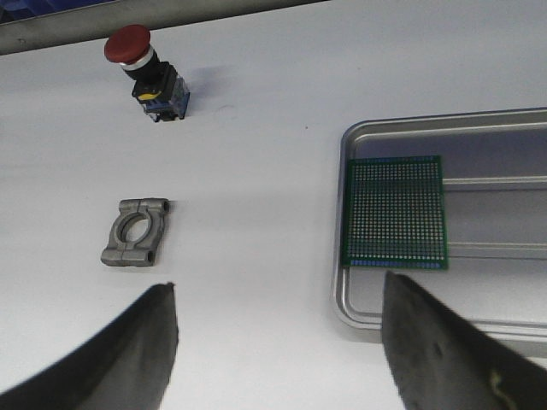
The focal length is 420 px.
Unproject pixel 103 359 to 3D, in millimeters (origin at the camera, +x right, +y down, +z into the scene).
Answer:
(-30, 30, 77)

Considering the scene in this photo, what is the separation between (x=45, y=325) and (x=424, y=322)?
11.57 inches

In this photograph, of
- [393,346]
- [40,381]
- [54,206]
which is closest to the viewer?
[40,381]

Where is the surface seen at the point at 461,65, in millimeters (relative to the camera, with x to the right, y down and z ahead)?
(143, -97, 318)

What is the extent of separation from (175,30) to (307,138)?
0.219m

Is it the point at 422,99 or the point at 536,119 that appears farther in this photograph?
the point at 422,99

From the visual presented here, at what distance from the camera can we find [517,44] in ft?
1.029

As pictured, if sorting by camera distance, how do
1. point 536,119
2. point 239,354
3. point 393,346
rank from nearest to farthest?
point 393,346 → point 239,354 → point 536,119

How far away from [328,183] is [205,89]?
16.0 centimetres

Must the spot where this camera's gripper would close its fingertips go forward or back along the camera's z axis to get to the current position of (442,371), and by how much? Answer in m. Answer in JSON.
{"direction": "back", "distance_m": 0.036}

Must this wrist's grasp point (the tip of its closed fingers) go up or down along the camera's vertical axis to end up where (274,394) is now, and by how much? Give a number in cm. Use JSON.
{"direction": "down", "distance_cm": 7.9}

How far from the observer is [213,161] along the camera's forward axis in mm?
338

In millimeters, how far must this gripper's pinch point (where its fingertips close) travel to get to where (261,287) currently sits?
157

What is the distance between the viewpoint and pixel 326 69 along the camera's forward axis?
1.167 feet

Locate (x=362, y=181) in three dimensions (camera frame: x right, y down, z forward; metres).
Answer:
(0.063, -0.009, 0.287)

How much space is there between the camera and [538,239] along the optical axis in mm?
238

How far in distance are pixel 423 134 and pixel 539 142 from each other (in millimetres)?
69

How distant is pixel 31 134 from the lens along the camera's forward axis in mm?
421

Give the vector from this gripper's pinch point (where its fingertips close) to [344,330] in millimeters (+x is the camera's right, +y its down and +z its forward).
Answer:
(39, 46, 127)

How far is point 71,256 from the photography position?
0.327 m

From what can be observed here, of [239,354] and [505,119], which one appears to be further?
[505,119]

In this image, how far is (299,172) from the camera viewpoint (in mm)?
309

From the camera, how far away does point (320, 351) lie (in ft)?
0.789

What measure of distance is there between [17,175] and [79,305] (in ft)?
0.551

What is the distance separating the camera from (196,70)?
0.403m

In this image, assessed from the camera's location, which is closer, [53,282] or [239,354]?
[239,354]

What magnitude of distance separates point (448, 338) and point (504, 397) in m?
0.019
